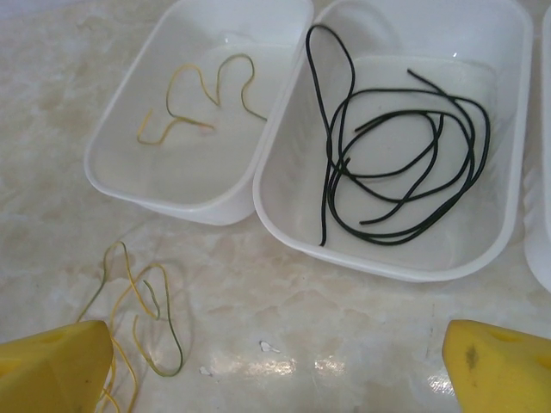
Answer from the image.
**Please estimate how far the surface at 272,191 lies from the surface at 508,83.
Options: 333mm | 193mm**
193mm

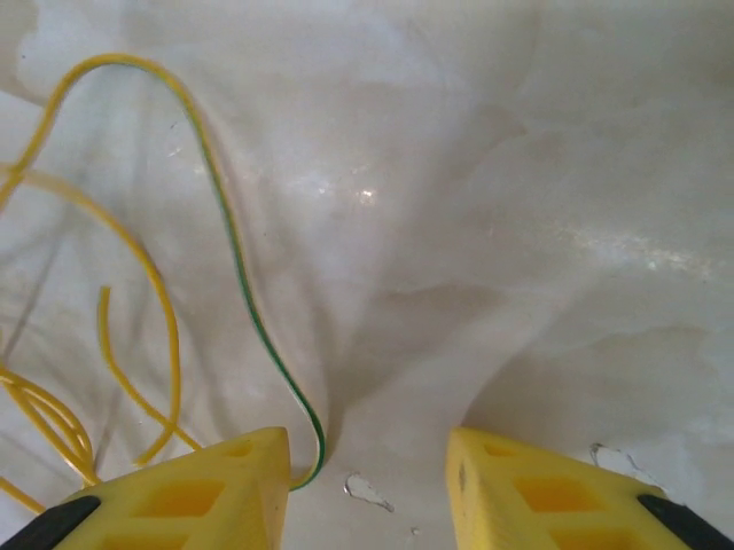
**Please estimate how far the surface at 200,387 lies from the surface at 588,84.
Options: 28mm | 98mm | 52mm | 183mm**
98mm

